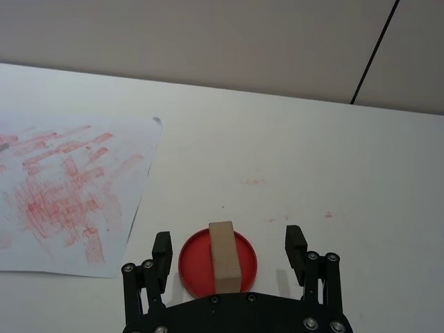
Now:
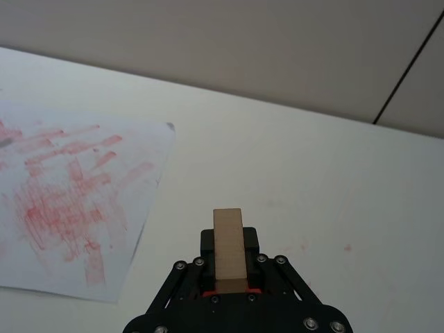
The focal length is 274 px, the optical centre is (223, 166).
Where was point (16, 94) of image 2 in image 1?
[9, 103]
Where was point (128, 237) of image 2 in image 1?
[123, 221]
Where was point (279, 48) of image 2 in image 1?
[253, 40]
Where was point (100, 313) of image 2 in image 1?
[102, 288]
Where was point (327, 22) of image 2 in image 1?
[294, 12]
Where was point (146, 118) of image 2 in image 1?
[134, 115]
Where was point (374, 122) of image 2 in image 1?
[351, 102]
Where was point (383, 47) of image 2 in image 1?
[348, 30]
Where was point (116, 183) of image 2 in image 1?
[109, 175]
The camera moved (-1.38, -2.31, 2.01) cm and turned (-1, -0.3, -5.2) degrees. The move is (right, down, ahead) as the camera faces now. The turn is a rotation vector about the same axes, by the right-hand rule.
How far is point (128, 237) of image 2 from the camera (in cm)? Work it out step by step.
In image 1: (123, 221)
Lens distortion: small
Corrected for the turn = (123, 221) rotated by (1, 0.3, 5.2) degrees = (121, 207)
Shift in y = 207 - 237 = -30 px
Pixels from centre = 207 - 166 = 41 px
Depth = (focal length * move down - pixels from centre * move ahead) / shift = (274 * (-2.31) - 41 * 2.01) / (-30) = (-632.94 - 82.41) / (-30) = -715.35 / (-30) = 23.8 cm
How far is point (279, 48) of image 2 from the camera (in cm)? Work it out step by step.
In image 1: (253, 40)
Lens distortion: small
Corrected for the turn = (253, 40) rotated by (1, 0.3, 5.2) degrees = (266, 37)
Shift in x = 266 - 279 = -13 px
Pixels from centre = 266 - 223 = 43 px
Depth = (focal length * move right - pixels from centre * move ahead) / shift = (274 * (-1.38) - 43 * 2.01) / (-13) = (-378.12 - 86.43) / (-13) = -464.55 / (-13) = 35.7 cm
